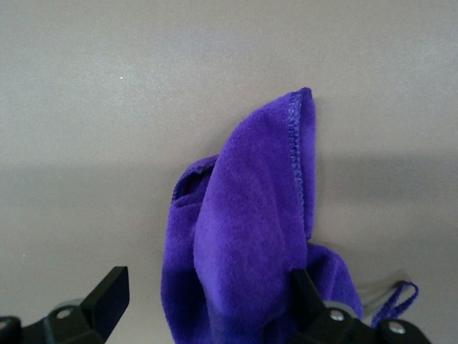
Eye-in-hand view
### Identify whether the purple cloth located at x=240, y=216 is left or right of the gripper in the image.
right

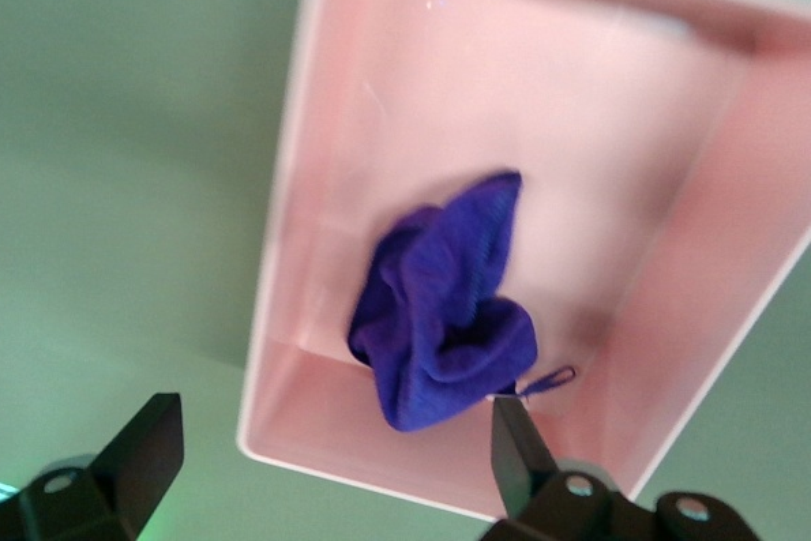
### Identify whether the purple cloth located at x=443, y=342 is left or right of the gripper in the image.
right

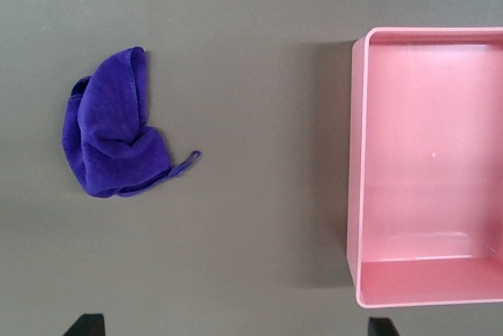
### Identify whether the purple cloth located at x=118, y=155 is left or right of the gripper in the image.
left

